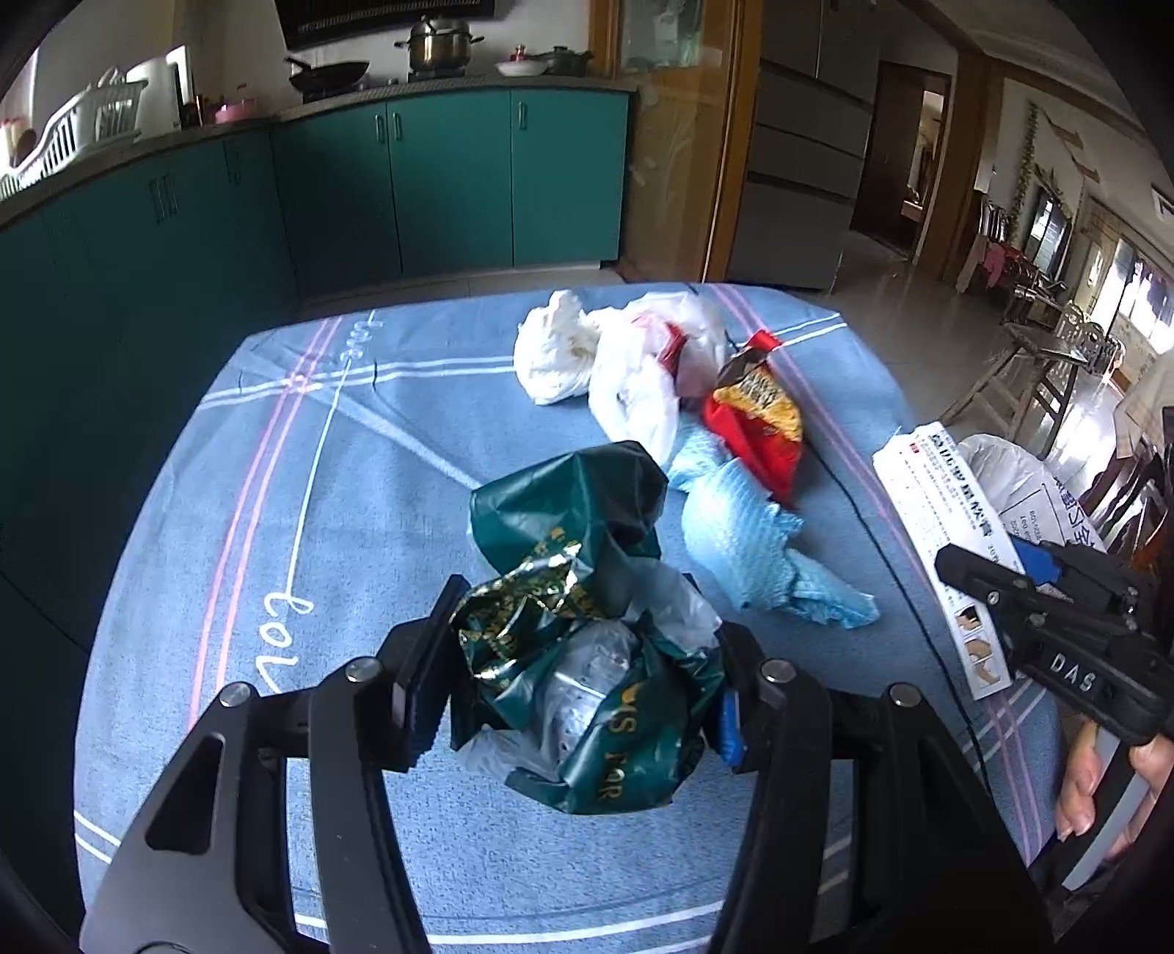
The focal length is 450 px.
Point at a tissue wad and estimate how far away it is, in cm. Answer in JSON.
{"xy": [552, 351], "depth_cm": 23.0}
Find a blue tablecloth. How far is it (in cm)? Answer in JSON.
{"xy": [353, 470], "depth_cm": 21.9}
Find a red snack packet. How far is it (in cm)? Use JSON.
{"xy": [755, 419], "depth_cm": 18.7}
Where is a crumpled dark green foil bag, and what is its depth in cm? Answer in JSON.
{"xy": [579, 630], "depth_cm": 8.5}
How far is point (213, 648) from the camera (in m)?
0.140
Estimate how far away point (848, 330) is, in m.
0.298
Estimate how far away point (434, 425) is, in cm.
24.5
